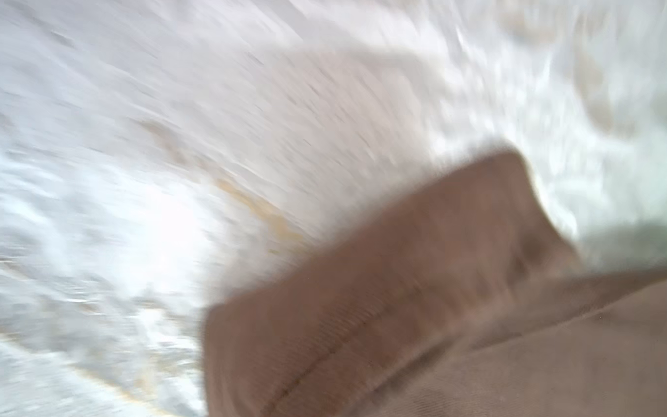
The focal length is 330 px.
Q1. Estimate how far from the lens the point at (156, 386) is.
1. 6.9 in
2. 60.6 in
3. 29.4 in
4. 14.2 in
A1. 1

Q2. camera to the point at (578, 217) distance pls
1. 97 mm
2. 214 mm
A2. 2

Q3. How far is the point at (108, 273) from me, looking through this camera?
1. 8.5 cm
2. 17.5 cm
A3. 2

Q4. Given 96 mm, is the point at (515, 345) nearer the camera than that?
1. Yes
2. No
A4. 2

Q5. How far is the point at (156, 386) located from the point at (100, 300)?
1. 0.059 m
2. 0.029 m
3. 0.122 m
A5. 1

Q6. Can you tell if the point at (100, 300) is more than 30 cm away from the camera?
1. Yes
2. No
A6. 2

